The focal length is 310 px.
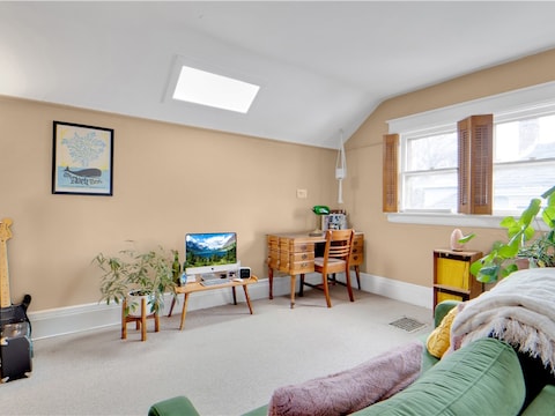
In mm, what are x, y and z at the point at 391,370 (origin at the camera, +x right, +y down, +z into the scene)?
(378, 539, 1032)

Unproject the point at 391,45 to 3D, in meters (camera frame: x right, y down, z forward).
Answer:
(1.02, -1.45, 2.77)

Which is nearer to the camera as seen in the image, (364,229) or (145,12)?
(145,12)

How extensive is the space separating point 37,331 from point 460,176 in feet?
14.3

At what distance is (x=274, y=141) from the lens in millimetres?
4199

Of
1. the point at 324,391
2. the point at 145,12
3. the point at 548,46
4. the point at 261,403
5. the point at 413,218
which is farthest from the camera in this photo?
the point at 413,218

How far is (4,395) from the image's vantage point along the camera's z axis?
6.39ft

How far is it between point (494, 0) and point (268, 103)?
85.5 inches

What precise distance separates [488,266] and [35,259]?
3885 mm

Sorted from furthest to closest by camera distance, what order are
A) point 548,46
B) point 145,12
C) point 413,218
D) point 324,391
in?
point 413,218 → point 548,46 → point 145,12 → point 324,391

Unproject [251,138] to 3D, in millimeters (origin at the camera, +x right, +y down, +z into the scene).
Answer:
(-334, -898, 3994)

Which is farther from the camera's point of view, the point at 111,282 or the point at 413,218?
the point at 413,218

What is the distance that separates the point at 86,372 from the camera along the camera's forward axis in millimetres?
2213

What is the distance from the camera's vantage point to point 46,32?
2.32 meters

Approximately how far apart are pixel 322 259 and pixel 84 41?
319cm

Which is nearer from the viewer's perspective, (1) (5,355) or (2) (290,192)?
(1) (5,355)

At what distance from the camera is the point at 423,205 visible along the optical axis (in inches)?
153

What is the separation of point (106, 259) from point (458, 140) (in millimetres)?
3863

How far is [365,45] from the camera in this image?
2777 mm

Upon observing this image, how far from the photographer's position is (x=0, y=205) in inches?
103

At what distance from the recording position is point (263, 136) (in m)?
4.03

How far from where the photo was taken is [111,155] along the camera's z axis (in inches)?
121

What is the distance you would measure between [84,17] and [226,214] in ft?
7.43
